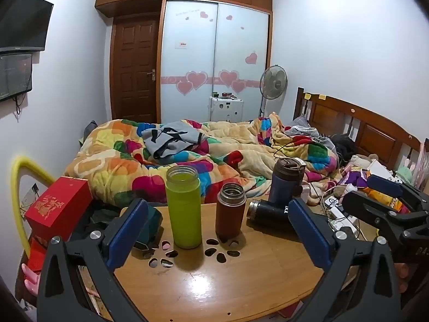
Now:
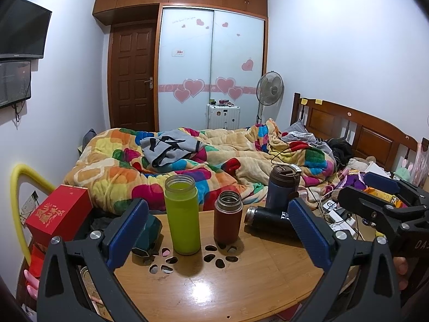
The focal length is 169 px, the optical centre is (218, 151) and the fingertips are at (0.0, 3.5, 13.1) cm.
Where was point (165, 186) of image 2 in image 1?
[167, 177]
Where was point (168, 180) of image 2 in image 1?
[170, 170]
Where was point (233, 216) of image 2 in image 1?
[235, 209]
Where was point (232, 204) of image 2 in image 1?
[235, 197]
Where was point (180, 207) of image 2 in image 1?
[181, 199]
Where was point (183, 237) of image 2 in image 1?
[184, 230]
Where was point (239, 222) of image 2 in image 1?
[241, 215]
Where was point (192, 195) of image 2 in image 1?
[194, 187]
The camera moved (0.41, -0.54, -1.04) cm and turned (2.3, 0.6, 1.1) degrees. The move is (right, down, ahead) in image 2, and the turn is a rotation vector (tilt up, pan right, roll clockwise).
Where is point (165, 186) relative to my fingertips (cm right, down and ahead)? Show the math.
Match in image 1: (167, 177)
Lens distortion: small
Corrected for the turn = (167, 177) rotated by (-2.3, -0.6, -1.1) degrees = (165, 185)
Parallax in y = 185 - 186 = -1 px, too small to triangulate
Depth by eye ≈ 27.6 cm
Right of the camera ≈ -9.1 cm
Down from the camera ≈ 6.0 cm
Offset = (right, down, depth) - fingertips = (-9.1, 6.0, 27.6) - (0.0, 3.5, 13.1) = (-9.1, 2.5, 14.5) cm
If I closed now, would that point be between the fingertips? no
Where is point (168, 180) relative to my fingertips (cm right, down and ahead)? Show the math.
Match in image 1: (170, 170)
Lens distortion: small
Corrected for the turn = (170, 170) rotated by (-2.3, -0.6, -1.1) degrees = (168, 178)
Parallax in y = 178 - 180 = -2 px, too small to triangulate
Depth by eye ≈ 28.5 cm
Right of the camera ≈ -8.8 cm
Down from the camera ≈ 5.1 cm
Offset = (right, down, depth) - fingertips = (-8.8, 5.1, 28.5) - (0.0, 3.5, 13.1) = (-8.8, 1.6, 15.4) cm
If I closed now, would that point be between the fingertips? no
